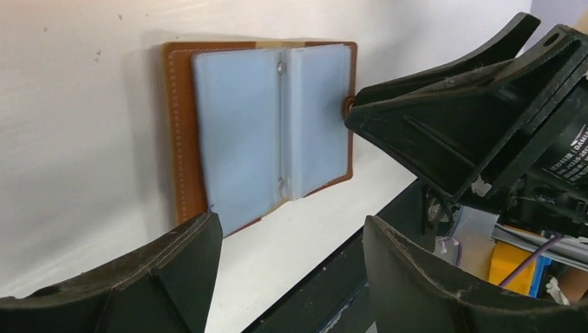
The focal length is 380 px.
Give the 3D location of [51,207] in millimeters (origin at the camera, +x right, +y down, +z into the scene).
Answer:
(-98, 17, 152)

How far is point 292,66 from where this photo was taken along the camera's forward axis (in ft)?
0.73

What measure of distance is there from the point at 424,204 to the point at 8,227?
0.40 metres

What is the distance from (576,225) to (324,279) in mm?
275

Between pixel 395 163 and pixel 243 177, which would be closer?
pixel 243 177

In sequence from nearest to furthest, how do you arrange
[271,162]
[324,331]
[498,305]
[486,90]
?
1. [498,305]
2. [486,90]
3. [271,162]
4. [324,331]

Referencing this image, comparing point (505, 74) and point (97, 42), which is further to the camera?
point (505, 74)

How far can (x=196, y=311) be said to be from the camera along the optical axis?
117mm

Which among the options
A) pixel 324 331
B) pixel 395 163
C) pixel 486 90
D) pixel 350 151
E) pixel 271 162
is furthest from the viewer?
pixel 395 163

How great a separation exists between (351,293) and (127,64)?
293 mm

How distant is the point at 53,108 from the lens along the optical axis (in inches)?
5.71

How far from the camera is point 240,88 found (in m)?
0.20

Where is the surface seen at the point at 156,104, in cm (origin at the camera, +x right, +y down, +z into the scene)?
(-6.3, -2.8, 17.4)

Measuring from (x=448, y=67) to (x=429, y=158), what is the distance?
0.234 ft

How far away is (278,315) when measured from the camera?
28.6cm

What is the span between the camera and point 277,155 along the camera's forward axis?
0.753 feet

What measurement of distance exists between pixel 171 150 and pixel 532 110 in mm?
179

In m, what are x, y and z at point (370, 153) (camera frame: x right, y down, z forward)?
(0.067, -0.011, 0.328)

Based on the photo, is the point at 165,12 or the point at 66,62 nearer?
the point at 66,62

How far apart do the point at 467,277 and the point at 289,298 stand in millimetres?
228

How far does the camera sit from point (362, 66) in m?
0.29

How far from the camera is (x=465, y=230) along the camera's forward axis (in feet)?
1.96

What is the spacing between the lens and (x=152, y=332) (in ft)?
0.28
